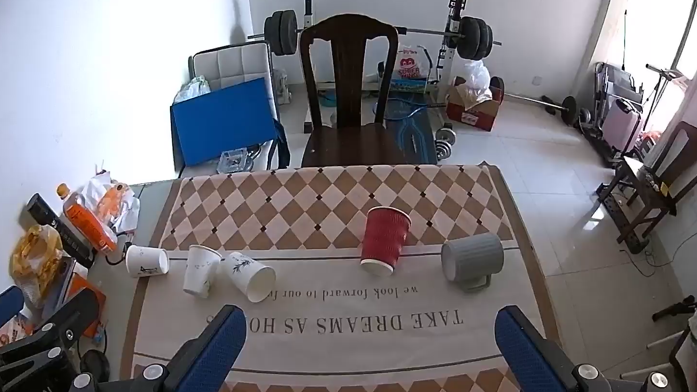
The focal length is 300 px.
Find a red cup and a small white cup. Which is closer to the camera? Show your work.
Red cup: at (387, 226), depth ~ 54.4 cm
Small white cup: at (143, 261), depth ~ 49.0 cm
Compare the depths: 49.0 < 54.4
Answer: small white cup
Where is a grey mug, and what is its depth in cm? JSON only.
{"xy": [470, 259], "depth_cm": 51.0}
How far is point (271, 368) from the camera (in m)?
0.449
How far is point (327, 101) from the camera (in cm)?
211.0
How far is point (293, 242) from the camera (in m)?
0.605
